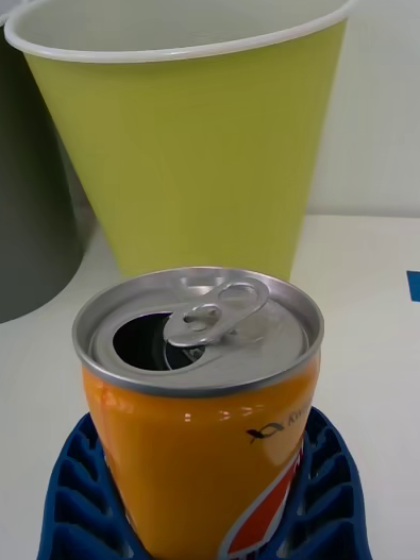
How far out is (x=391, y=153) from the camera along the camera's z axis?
1.304 ft

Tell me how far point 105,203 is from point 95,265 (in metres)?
0.166

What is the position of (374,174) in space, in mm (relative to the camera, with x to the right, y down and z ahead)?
(164, -105, 417)

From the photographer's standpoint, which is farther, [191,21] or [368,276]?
[368,276]

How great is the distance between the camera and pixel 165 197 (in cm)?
24.3

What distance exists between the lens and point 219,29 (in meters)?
0.326

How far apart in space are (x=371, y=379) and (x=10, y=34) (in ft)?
1.056

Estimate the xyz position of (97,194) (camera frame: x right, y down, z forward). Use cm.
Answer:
(-7.3, -5.5, 26.7)

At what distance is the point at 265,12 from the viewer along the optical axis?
307mm

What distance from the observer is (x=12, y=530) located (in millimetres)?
255

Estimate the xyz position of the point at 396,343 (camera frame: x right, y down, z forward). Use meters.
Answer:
(0.147, 0.050, 0.333)

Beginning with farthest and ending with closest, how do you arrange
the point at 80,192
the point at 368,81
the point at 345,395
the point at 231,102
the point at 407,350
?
the point at 80,192, the point at 368,81, the point at 407,350, the point at 345,395, the point at 231,102

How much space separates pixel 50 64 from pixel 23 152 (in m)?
0.116

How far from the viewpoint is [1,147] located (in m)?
0.276

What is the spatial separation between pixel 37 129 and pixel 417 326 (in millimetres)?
335

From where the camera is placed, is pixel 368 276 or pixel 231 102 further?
pixel 368 276

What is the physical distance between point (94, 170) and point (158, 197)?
1.69 inches

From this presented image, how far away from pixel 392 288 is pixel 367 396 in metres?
0.115

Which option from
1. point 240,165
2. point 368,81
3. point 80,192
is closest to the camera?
point 240,165

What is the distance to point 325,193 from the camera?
17.40 inches

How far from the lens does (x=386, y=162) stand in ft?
1.328

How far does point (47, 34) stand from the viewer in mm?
266

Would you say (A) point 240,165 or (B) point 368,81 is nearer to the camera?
(A) point 240,165
